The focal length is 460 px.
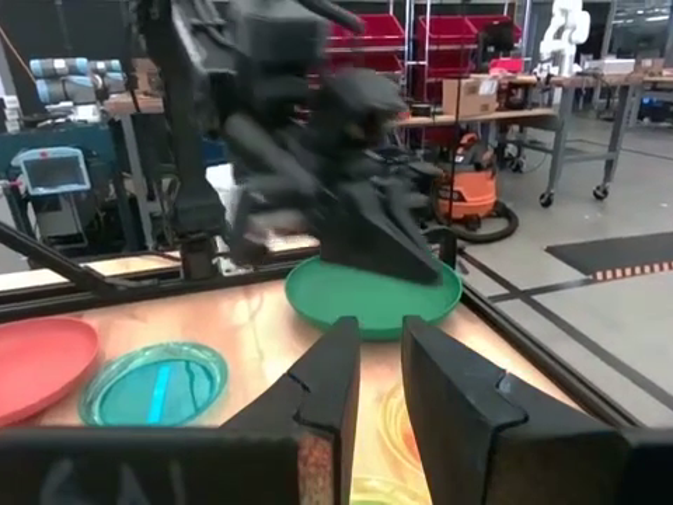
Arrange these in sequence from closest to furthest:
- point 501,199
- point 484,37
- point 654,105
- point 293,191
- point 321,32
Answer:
point 293,191 < point 321,32 < point 501,199 < point 484,37 < point 654,105

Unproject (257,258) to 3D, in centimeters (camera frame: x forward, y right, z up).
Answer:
(26.7, -4.7, -0.4)

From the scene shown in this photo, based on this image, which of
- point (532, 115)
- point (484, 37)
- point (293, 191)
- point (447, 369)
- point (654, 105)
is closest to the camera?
point (447, 369)

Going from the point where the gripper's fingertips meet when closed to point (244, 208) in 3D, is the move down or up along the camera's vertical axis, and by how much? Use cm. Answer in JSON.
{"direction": "up", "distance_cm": 4.4}

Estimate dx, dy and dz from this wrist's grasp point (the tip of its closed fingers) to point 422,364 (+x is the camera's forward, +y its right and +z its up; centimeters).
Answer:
(-2.4, 0.7, -0.1)

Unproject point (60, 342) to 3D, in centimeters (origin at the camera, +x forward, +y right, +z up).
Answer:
(55.9, -34.6, -11.4)

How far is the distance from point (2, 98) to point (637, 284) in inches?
136.91

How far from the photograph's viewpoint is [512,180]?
4257 mm

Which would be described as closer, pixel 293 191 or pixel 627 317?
pixel 293 191

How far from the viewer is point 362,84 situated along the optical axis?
28.8 centimetres

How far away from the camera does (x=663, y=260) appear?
2.617 metres

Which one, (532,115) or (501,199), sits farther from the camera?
(501,199)

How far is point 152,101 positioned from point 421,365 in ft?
9.004

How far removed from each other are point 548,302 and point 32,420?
2.247 meters

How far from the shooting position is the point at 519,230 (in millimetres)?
3121

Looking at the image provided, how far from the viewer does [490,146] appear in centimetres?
331.3

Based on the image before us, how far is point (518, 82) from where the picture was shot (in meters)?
3.390

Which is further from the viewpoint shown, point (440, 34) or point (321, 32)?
point (440, 34)

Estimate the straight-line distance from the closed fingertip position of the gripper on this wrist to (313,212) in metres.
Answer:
0.170

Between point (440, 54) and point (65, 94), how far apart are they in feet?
11.167

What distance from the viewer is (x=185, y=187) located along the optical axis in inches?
24.76

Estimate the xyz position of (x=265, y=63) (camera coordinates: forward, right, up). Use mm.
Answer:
(303, -48, 126)

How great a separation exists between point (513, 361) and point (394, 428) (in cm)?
17.9

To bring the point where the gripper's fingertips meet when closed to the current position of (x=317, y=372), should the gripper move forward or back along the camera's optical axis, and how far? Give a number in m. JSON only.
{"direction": "back", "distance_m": 0.035}

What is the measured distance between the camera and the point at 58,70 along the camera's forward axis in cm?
233.1

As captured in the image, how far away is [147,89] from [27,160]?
2.867 ft

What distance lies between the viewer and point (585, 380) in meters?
0.475
